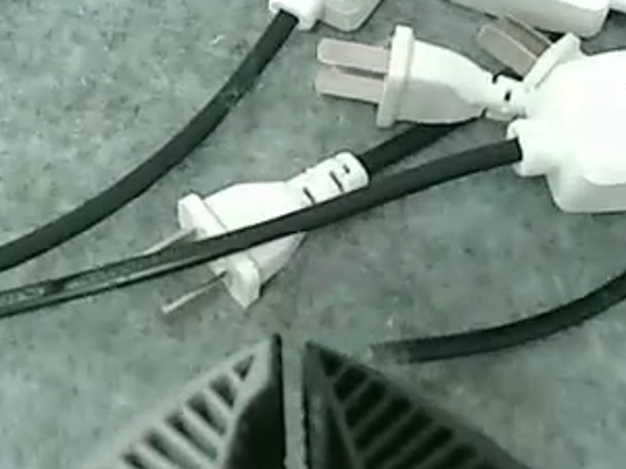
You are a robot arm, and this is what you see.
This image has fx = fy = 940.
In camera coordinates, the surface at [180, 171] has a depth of 21 centimeters.
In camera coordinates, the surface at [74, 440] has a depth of 18 centimeters.
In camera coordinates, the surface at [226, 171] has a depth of 21 centimeters.
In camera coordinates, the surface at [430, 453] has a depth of 10 centimeters.
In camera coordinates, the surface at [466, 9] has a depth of 24 centimeters.
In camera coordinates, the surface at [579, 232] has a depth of 21 centimeters.
